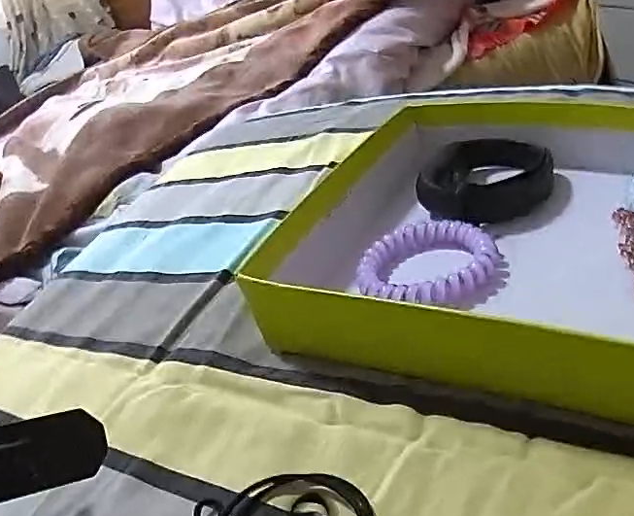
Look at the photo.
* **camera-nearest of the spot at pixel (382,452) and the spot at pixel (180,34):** The spot at pixel (382,452)
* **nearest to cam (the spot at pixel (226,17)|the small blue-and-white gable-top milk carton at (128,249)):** Small blue-and-white gable-top milk carton not visible
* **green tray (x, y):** (590,359)
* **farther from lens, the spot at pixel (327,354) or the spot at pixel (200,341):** The spot at pixel (200,341)
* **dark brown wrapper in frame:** False
